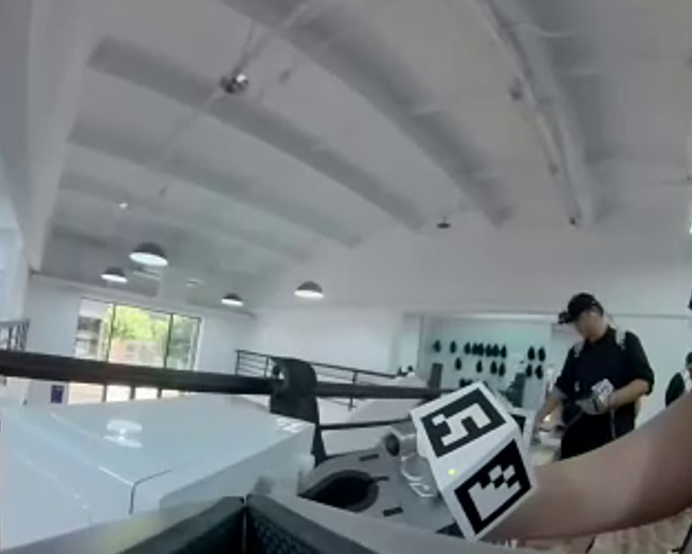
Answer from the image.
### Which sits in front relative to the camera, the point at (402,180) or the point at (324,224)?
The point at (402,180).

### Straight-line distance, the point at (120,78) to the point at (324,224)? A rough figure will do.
About 4.0 metres.

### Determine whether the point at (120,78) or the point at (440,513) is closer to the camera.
The point at (440,513).

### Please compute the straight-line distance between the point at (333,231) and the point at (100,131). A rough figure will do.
About 4.1 metres.

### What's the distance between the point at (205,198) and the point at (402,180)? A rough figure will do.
About 3.0 metres.

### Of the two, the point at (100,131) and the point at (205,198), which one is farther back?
The point at (205,198).

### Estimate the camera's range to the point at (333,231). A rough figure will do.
About 6.3 metres.

